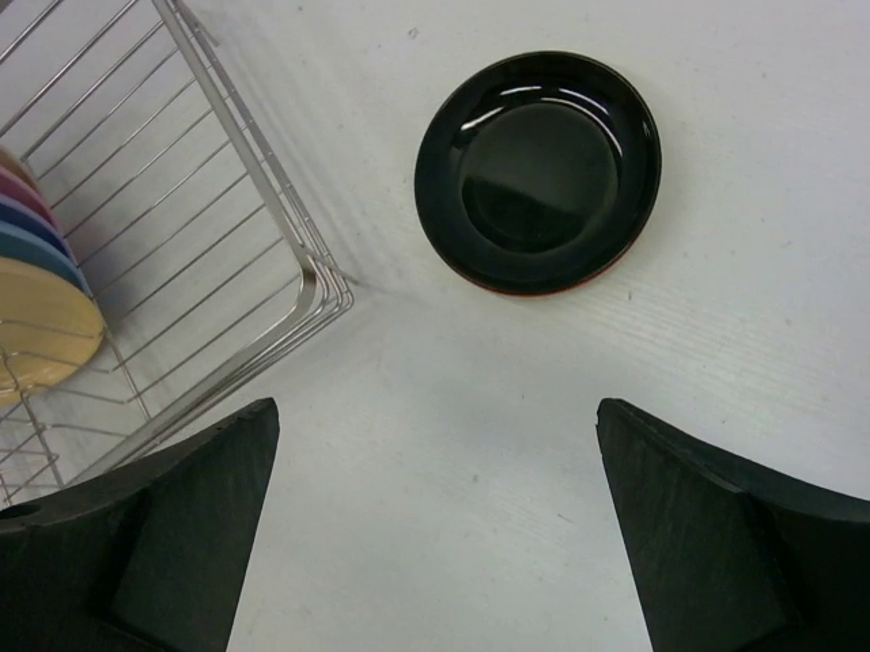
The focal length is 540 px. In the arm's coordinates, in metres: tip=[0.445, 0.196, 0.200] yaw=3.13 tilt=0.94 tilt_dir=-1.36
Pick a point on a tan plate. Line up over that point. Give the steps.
Tan plate: at (49, 322)
Spot straight below the gripper: (528, 383)
Offset right in the image ≈ -0.337 m
Offset up in the image ≈ 0.045 m
Image right, in the arm's axes = (cos(yaw), sin(yaw)) = (cos(3.13), sin(3.13)) = (-1.000, 0.012)
Image up, in the arm's axes = (-sin(yaw), cos(yaw)) = (-0.012, -1.000)
Move = offset right × image right + offset up × image up = -0.337 × (-1.000, 0.012) + 0.045 × (-0.012, -1.000) = (0.336, -0.049) m
Target = tip + move = (0.445, 0.196) + (0.336, -0.049) = (0.781, 0.147) m
Length of the move = √(0.336² + (-0.049)²) = 0.340 m
Lined up to begin with (within 0.02 m)? 0.340 ≥ 0.02, so no
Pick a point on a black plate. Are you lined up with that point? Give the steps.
Black plate: at (536, 179)
Spot straight below the gripper: (528, 383)
Offset right in the image ≈ 0.010 m
Offset up in the image ≈ 0.129 m
Image right, in the arm's axes = (cos(yaw), sin(yaw)) = (cos(3.13), sin(3.13)) = (-1.000, 0.012)
Image up, in the arm's axes = (-sin(yaw), cos(yaw)) = (-0.012, -1.000)
Move = offset right × image right + offset up × image up = 0.010 × (-1.000, 0.012) + 0.129 × (-0.012, -1.000) = (-0.012, -0.129) m
Target = tip + move = (0.445, 0.196) + (-0.012, -0.129) = (0.433, 0.067) m
Length of the move = √((-0.012)² + (-0.129)²) = 0.130 m
Lined up (within 0.02 m)? 0.130 ≥ 0.02, so no
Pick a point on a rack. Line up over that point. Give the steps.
Rack: at (212, 275)
Spot straight below the gripper: (528, 383)
Offset right in the image ≈ -0.245 m
Offset up in the image ≈ 0.084 m
Image right, in the arm's axes = (cos(yaw), sin(yaw)) = (cos(3.13), sin(3.13)) = (-1.000, 0.012)
Image up, in the arm's axes = (-sin(yaw), cos(yaw)) = (-0.012, -1.000)
Move = offset right × image right + offset up × image up = -0.245 × (-1.000, 0.012) + 0.084 × (-0.012, -1.000) = (0.244, -0.087) m
Target = tip + move = (0.445, 0.196) + (0.244, -0.087) = (0.689, 0.109) m
Length of the move = √(0.244² + (-0.087)²) = 0.259 m
Lined up to begin with (within 0.02 m)? 0.259 ≥ 0.02, so no
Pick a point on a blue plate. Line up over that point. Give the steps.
Blue plate: at (19, 245)
Spot straight below the gripper: (528, 383)
Offset right in the image ≈ -0.322 m
Offset up in the image ≈ 0.094 m
Image right, in the arm's axes = (cos(yaw), sin(yaw)) = (cos(3.13), sin(3.13)) = (-1.000, 0.012)
Image up, in the arm's axes = (-sin(yaw), cos(yaw)) = (-0.012, -1.000)
Move = offset right × image right + offset up × image up = -0.322 × (-1.000, 0.012) + 0.094 × (-0.012, -1.000) = (0.321, -0.098) m
Target = tip + move = (0.445, 0.196) + (0.321, -0.098) = (0.766, 0.098) m
Length of the move = √(0.321² + (-0.098)²) = 0.336 m
Lined up to begin with (within 0.02 m)? 0.336 ≥ 0.02, so no
